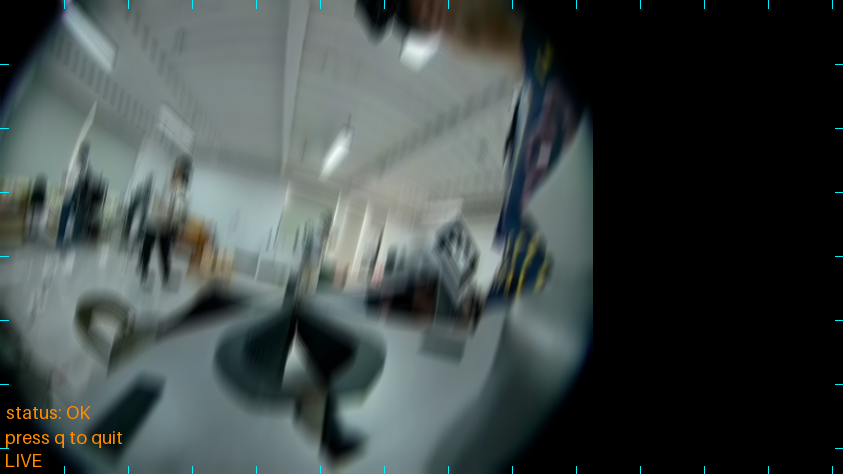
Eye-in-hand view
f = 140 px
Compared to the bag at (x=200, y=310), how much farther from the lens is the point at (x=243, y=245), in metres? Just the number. 3.35
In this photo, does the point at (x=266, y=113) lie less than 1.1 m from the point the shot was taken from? no
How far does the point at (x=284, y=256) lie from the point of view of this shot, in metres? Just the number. 3.48
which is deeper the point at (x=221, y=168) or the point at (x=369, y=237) point at (x=369, y=237)
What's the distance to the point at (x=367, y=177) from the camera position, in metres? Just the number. 2.95
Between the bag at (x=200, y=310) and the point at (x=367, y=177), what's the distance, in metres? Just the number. 3.66
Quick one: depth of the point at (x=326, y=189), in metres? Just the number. 4.10
